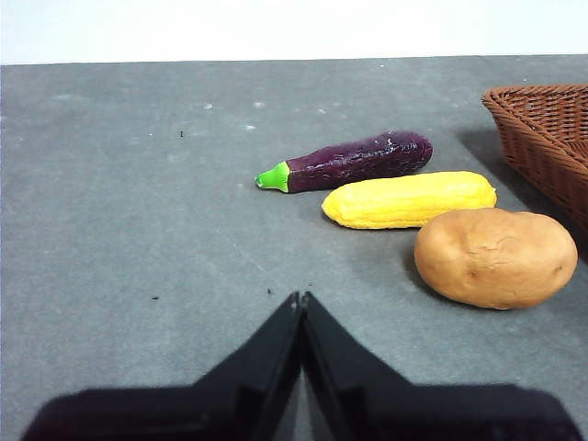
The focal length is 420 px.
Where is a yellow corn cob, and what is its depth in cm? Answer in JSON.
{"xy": [409, 199], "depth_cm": 31.8}
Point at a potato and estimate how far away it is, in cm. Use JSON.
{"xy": [496, 256], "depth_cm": 23.9}
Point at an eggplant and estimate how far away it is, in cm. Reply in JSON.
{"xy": [354, 159], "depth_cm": 37.4}
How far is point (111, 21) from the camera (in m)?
0.63
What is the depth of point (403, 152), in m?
0.38
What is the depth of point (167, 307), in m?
0.26
